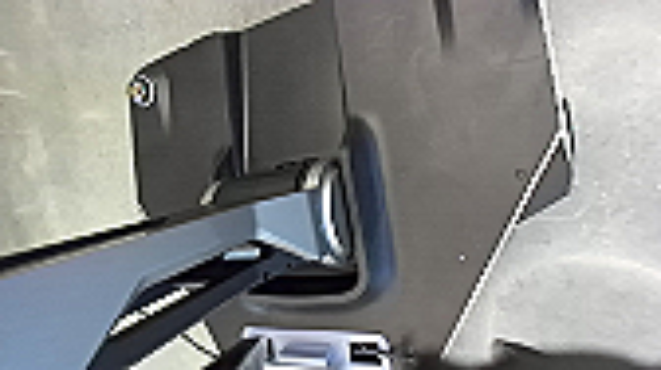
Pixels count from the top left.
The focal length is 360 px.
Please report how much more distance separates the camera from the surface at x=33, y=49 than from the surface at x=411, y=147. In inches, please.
My estimate is 29.4 inches.
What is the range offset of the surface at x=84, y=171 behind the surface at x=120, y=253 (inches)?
By about 37.5 inches.
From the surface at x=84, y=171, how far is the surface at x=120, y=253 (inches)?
It comes to 46.1 inches.
